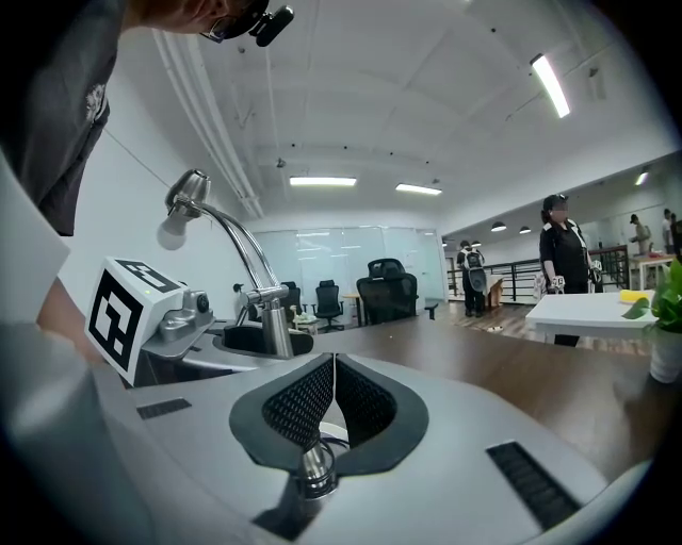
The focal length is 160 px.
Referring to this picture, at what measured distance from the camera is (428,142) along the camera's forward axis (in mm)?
2561

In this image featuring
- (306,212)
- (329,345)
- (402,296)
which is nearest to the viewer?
(329,345)

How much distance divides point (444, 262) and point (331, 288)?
3.587 metres

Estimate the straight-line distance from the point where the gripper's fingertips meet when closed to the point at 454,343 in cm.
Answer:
60.2

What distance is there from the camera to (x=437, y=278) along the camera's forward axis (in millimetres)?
4419

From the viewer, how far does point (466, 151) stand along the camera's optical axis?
259.8 cm

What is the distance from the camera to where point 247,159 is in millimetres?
2171

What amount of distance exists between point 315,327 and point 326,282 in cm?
107.2

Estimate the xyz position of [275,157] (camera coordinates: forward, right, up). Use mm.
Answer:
(2615, -1244, 2267)

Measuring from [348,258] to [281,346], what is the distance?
3.756 metres

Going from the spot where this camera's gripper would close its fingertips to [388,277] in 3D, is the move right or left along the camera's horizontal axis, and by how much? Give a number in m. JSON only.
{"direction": "right", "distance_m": 0.367}

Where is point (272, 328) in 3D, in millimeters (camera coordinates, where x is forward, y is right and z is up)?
(132, -59, -49)

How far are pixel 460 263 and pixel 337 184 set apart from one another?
136.31 inches

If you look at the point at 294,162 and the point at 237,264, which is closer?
the point at 294,162

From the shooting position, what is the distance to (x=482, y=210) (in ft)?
10.469

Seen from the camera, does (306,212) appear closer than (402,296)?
No

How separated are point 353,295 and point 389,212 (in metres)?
2.631

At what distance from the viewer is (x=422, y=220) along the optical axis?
4.432 m

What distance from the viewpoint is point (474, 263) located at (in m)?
2.452

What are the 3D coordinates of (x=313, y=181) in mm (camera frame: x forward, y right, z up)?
(2616, -452, 1630)

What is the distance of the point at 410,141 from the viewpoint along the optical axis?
2601mm

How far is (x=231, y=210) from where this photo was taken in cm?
285.6

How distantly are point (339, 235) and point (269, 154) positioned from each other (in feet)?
7.700

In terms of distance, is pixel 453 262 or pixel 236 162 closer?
pixel 236 162

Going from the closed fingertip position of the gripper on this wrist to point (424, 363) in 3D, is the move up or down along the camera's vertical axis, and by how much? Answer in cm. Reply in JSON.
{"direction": "down", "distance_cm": 21.1}

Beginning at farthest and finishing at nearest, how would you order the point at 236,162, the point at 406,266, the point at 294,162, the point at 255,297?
the point at 406,266 > the point at 294,162 > the point at 236,162 > the point at 255,297

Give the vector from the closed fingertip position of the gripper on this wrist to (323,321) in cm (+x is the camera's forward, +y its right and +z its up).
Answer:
(316.6, -32.4, -98.4)
